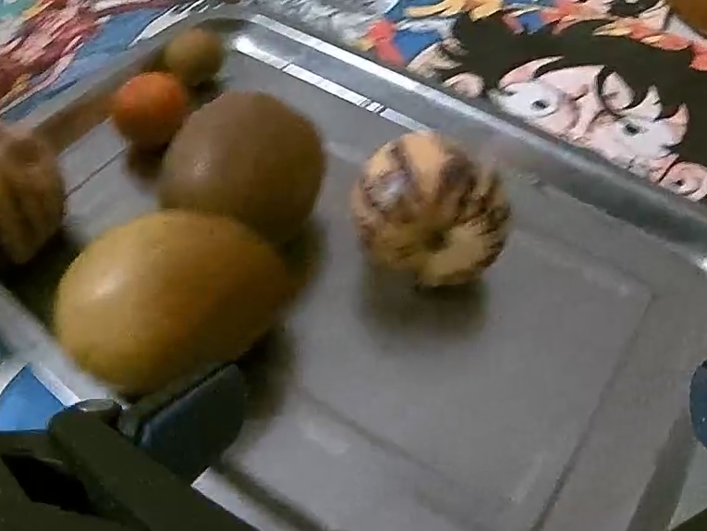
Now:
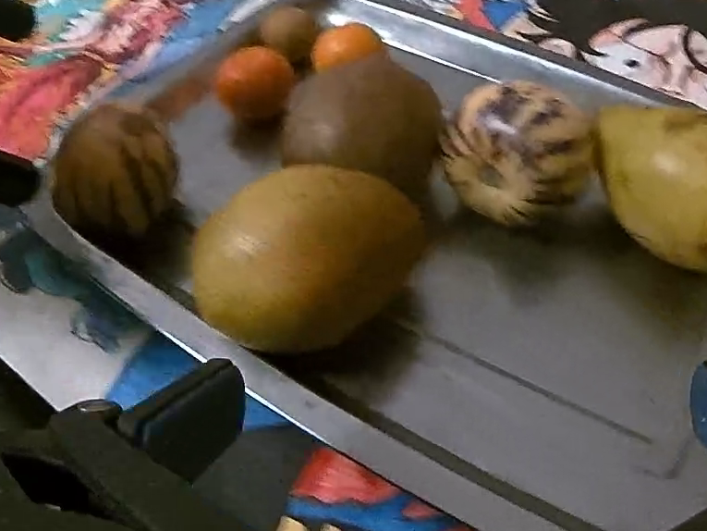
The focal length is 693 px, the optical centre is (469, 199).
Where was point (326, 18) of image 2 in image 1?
[232, 41]
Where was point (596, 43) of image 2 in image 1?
[506, 82]
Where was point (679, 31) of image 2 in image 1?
[596, 72]
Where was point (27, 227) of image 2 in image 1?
out of view
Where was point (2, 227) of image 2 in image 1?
out of view
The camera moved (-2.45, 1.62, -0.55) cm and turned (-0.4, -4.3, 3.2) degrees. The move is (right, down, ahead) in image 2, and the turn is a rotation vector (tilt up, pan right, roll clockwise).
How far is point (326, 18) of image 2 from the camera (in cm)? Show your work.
Same point in image 1: (232, 41)
Lens distortion: too large to triangulate
Estimated depth ≈ 34.6 cm
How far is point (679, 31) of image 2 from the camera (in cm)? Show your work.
Same point in image 1: (596, 72)
Lens distortion: too large to triangulate
Estimated depth ≈ 35.1 cm
